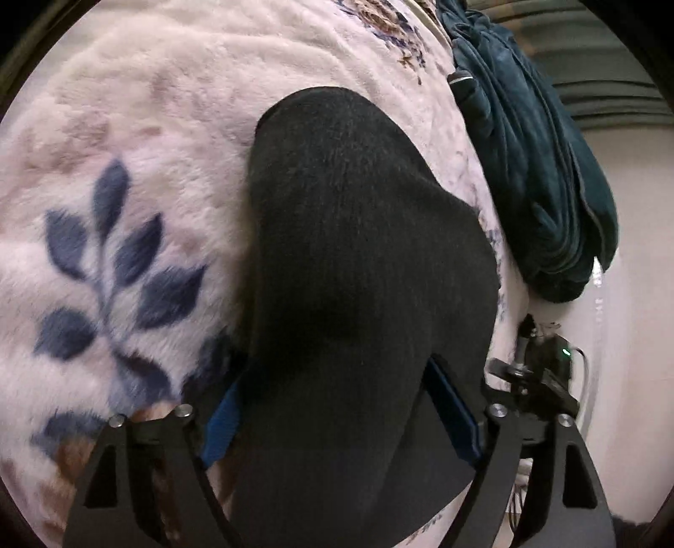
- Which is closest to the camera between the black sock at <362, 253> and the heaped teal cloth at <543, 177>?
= black sock
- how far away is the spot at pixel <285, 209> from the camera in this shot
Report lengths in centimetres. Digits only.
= 9.0
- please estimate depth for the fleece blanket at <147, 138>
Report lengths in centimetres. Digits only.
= 7.4
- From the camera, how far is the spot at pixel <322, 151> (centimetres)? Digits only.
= 9.3
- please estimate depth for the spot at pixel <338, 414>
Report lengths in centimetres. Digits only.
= 8.5
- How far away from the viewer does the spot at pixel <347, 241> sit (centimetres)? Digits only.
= 9.1
